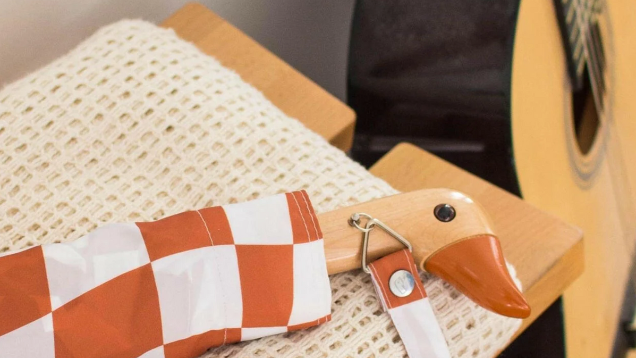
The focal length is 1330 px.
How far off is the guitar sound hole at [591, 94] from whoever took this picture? 87.1 cm.
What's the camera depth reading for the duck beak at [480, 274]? 58.6 cm.
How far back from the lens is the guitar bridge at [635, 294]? 93.0 cm.
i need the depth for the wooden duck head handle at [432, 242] 59.3 cm.
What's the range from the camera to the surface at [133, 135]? 64.9 cm.
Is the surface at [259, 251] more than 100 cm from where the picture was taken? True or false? False.
